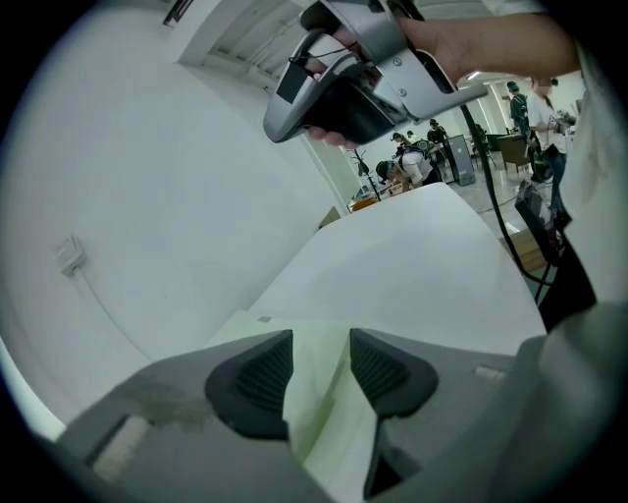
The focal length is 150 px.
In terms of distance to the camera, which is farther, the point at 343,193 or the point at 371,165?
the point at 371,165

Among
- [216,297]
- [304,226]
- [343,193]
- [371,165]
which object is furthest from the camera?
[371,165]

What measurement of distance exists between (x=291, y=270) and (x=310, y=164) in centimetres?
133.5

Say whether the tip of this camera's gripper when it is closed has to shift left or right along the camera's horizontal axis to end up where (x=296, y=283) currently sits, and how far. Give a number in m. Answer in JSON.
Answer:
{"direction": "left", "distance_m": 0.072}

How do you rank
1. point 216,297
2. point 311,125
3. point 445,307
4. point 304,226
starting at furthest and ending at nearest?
1. point 304,226
2. point 216,297
3. point 445,307
4. point 311,125

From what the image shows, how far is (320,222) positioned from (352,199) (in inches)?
86.91

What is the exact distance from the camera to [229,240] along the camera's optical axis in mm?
533

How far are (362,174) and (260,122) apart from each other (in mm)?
2766

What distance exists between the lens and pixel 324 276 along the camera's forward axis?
38.2cm

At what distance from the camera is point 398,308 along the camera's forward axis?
0.197 m

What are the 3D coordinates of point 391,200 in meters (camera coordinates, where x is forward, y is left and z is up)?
(0.569, -0.307, 0.230)

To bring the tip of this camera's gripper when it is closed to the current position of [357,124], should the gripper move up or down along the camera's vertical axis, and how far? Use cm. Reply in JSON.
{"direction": "up", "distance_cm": 18.7}

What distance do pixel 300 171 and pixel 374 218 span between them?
960 mm

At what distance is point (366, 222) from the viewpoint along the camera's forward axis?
530mm

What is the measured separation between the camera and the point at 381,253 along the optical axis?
0.327 metres

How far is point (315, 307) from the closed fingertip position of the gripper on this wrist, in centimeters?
19.6

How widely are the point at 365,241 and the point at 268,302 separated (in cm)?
34.3

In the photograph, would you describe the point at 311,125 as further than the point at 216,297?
No

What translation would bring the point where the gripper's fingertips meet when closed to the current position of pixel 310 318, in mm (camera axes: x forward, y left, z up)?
(167, 23, -72)

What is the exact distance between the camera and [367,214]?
59.0cm

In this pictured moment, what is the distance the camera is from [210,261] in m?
0.454

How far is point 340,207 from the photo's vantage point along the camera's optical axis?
5.526 feet

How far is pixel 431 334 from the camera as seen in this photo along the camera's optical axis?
5.65 inches

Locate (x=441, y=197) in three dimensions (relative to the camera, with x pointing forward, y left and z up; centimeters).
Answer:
(36.3, -37.9, 17.7)

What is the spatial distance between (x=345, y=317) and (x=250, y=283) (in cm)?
45.1

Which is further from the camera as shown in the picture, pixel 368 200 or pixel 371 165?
pixel 371 165

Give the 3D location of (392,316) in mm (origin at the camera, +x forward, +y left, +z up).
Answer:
(193, -108, -90)
